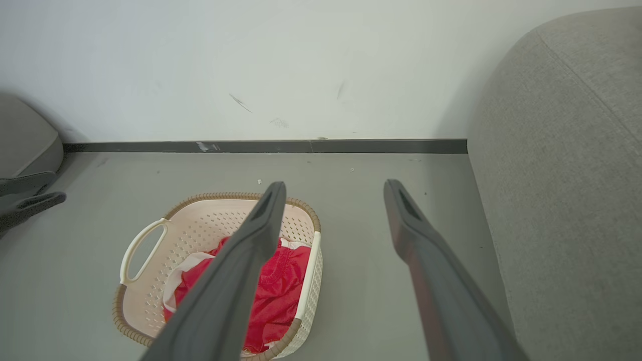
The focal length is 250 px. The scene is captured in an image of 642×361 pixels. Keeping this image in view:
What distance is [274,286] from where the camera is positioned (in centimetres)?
43.5

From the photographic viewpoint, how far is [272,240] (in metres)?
0.09

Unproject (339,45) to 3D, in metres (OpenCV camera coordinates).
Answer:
(0.036, -0.238, 0.451)

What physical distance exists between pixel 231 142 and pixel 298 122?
0.764ft

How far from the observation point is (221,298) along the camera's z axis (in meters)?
0.06

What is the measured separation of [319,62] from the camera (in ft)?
1.58

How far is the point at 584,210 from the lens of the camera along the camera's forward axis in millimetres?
187

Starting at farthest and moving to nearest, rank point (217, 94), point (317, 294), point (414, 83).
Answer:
point (217, 94) > point (414, 83) > point (317, 294)

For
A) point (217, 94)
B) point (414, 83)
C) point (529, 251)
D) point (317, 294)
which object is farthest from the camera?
point (217, 94)

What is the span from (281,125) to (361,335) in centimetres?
48.6

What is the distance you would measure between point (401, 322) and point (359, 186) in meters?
0.29

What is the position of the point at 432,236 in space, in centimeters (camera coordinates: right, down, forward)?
(3.5, 1.8, 7.6)

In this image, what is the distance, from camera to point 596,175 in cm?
18.3

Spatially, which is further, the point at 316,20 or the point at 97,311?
the point at 97,311

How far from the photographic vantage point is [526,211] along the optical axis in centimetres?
25.6

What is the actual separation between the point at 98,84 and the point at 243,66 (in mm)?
446

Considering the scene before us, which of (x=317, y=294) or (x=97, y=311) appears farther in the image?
(x=97, y=311)

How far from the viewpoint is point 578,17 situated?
0.26 m

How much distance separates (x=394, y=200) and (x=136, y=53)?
0.69 m

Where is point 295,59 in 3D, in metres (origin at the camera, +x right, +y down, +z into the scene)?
(-0.048, -0.230, 0.489)

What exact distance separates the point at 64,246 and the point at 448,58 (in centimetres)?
100.8

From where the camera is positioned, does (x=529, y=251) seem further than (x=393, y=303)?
No

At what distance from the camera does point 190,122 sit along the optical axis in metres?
0.69
